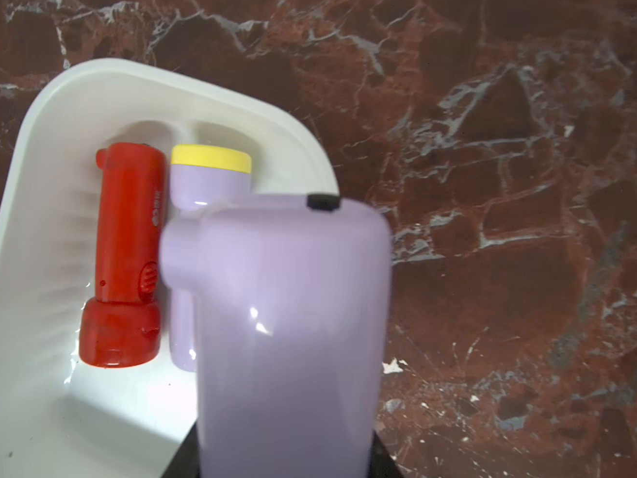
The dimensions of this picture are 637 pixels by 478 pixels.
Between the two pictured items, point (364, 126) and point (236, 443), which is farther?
point (364, 126)

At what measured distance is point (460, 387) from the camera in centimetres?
21.7

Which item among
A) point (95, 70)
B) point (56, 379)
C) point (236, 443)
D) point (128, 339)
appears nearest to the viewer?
point (236, 443)

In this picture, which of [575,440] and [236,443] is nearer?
[236,443]

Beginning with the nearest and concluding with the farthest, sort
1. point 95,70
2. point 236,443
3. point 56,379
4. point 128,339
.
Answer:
point 236,443, point 95,70, point 128,339, point 56,379

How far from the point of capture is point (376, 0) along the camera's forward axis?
206 millimetres

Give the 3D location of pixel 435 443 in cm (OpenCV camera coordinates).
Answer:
(7.3, 12.1, 21.8)

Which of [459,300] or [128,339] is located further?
[459,300]

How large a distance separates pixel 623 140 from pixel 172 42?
27.8 cm

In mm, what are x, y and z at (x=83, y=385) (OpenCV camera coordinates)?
(-170, 99, 216)

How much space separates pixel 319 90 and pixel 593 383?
233 mm

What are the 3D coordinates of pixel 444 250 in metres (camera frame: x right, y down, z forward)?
(0.075, 0.007, 0.213)

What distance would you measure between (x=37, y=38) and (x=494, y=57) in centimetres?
30.2

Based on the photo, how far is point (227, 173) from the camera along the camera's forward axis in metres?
0.171

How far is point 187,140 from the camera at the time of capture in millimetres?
208

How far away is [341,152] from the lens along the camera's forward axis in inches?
8.29

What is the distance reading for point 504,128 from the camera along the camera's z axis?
8.26 inches

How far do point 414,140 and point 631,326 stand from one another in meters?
0.161

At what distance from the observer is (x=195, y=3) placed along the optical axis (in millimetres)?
206

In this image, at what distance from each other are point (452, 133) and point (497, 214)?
0.053 metres

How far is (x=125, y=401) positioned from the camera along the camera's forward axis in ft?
0.712

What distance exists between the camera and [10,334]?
164 mm

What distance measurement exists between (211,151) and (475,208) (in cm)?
15.9
